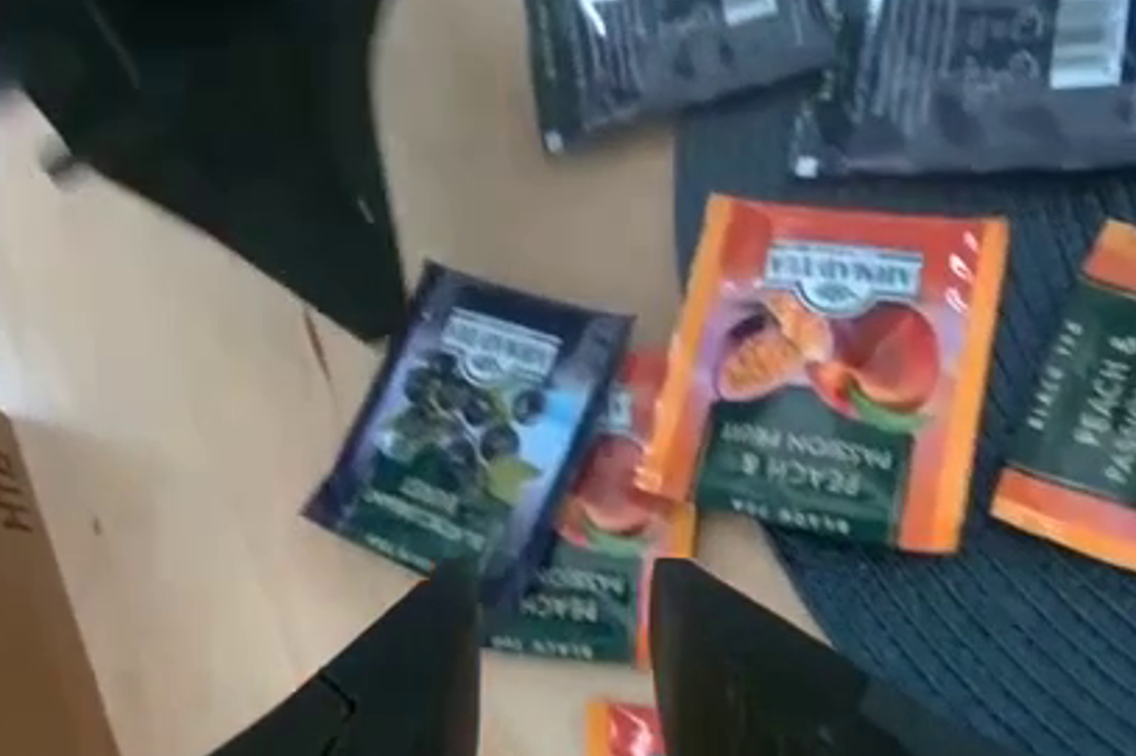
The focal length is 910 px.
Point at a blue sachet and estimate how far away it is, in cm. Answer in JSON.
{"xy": [484, 431], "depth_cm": 22.2}
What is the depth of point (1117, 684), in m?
0.17
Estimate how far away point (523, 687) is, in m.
0.21
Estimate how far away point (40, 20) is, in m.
0.16
